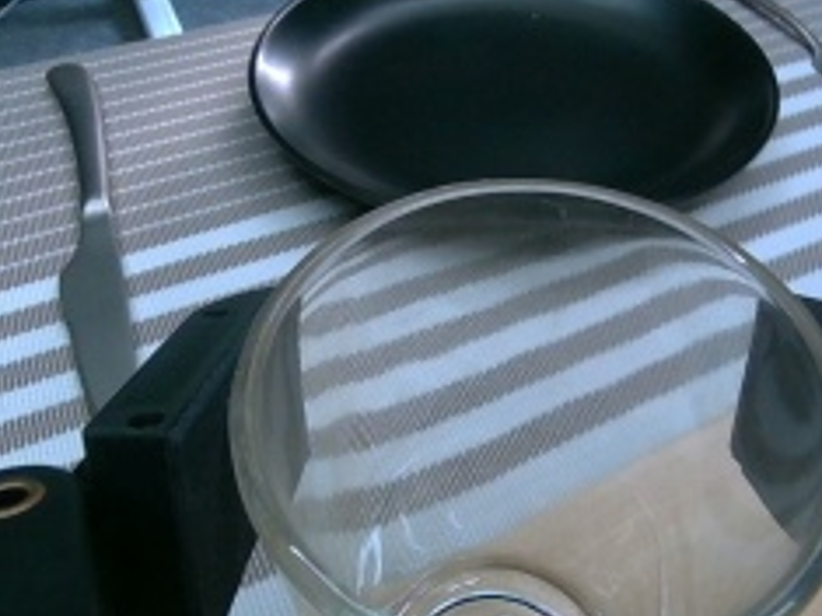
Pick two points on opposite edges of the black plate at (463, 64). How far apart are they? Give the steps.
Real size ≈ 20.8 cm
Edges: (253, 77), (771, 77)
Size in pixels = 771 - 253 = 518 px
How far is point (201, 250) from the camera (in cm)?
27.0
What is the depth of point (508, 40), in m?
0.354
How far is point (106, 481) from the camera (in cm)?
7.1
